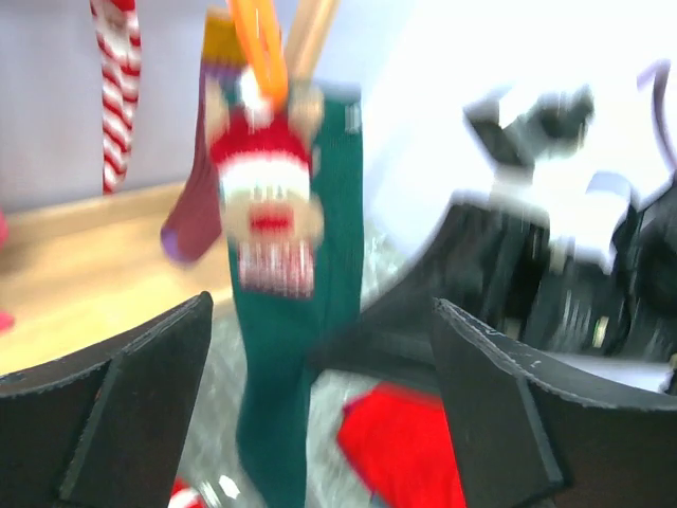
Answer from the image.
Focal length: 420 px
Query: What's the camera's distance to the point at (524, 270)? (Unit: m) Tell me briefly.
Result: Roughly 0.193 m.
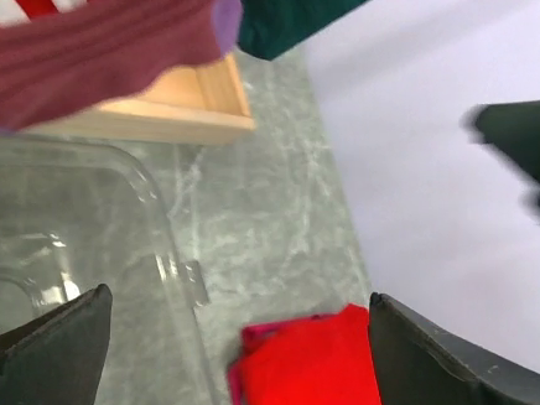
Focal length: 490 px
Query: What's the camera's distance to the point at (145, 356)? (Unit: m) Tell me briefly.
Result: Roughly 0.407 m.
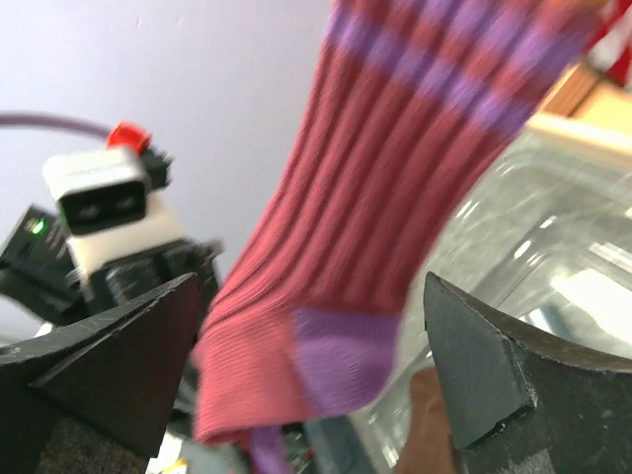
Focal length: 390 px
Query: What's the camera's distance to the point at (72, 184)? (Unit: m) Tell me briefly.
Result: Roughly 0.181 m.
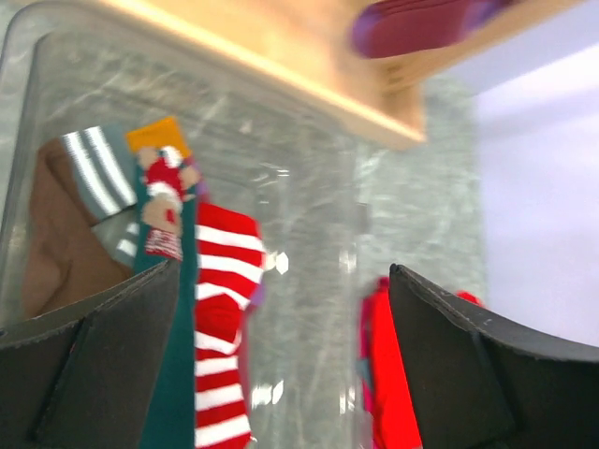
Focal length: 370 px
Query: What's the camera's distance to the point at (252, 135)? (Unit: m) Tell me briefly.
Result: Roughly 0.432 m.
